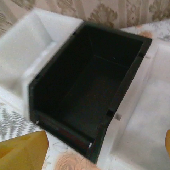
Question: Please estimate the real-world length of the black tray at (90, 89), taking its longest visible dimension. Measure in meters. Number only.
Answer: 0.181

